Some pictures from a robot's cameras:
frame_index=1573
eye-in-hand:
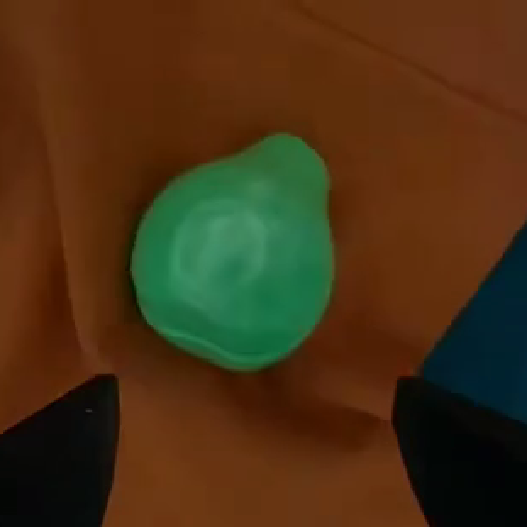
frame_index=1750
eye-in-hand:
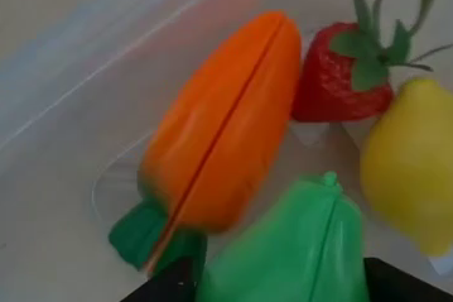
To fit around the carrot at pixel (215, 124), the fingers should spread 3.6 centimeters.
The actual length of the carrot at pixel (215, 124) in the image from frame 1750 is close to 8.6 centimeters.
